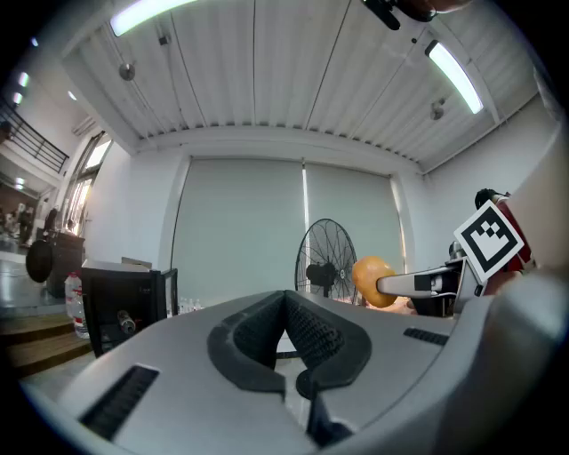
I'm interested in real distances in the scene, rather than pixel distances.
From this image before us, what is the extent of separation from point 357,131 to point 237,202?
2.28 meters

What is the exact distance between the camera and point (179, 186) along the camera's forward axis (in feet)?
5.47

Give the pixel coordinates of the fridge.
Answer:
(124,301)

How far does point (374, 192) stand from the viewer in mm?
2174

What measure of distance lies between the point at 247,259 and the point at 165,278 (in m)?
1.12

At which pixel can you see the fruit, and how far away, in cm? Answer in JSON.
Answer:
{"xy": [368, 278], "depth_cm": 18.9}

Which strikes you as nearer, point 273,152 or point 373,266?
point 373,266

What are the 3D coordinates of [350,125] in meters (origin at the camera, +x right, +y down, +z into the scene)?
(1.053, -1.631, 1.739)

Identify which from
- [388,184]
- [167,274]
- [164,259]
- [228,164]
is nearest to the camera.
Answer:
[167,274]

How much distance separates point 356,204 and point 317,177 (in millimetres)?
774

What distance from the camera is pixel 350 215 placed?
198.5 cm

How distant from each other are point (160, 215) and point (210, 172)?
96.6 cm

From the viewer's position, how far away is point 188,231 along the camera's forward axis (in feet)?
5.39

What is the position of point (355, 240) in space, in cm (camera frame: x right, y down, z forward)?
(105.7, 20.6, 189.4)

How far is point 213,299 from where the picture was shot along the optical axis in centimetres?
151.2

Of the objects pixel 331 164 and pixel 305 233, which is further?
pixel 331 164

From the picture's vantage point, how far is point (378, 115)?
4.822ft

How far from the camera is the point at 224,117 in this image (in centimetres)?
158.1

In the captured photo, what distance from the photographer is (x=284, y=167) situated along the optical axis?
206.1 cm
